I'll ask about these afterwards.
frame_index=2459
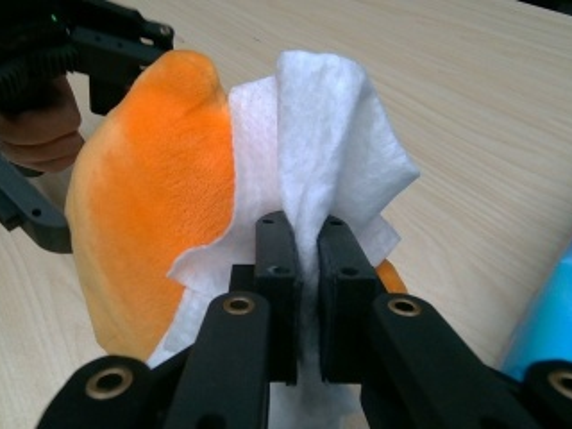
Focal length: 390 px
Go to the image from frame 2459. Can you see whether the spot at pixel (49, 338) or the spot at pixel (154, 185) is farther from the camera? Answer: the spot at pixel (49, 338)
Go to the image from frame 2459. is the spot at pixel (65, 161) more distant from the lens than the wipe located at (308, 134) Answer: yes
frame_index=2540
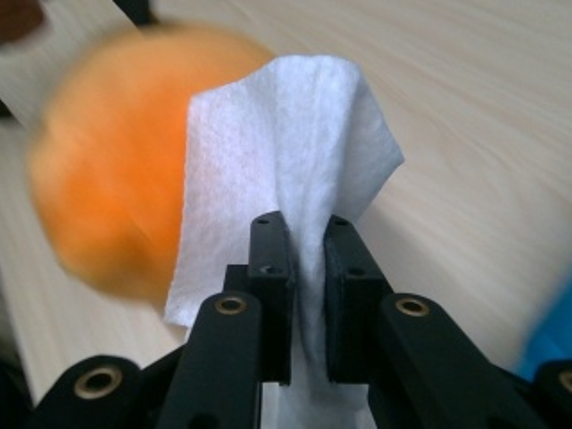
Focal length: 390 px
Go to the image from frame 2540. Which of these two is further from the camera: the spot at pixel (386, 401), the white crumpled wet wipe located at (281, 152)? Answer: the white crumpled wet wipe located at (281, 152)
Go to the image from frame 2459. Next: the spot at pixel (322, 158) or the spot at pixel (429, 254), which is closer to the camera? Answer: the spot at pixel (322, 158)
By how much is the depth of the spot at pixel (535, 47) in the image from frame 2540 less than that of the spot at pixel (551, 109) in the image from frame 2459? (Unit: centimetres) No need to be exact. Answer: 6 centimeters
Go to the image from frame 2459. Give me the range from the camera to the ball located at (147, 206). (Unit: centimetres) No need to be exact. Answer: about 11 centimeters
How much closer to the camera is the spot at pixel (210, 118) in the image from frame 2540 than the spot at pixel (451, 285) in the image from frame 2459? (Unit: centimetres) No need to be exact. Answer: 11 centimeters
